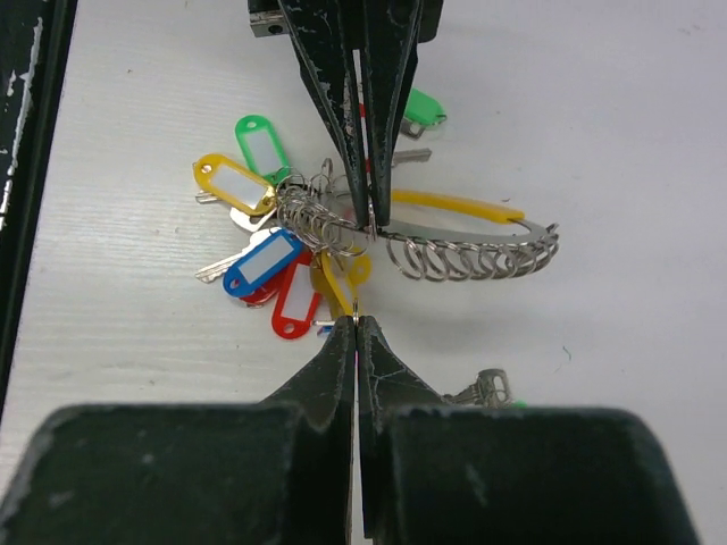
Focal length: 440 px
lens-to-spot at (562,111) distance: 0.316 m.
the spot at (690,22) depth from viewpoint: 0.364 m.
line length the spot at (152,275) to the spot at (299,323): 0.081 m.
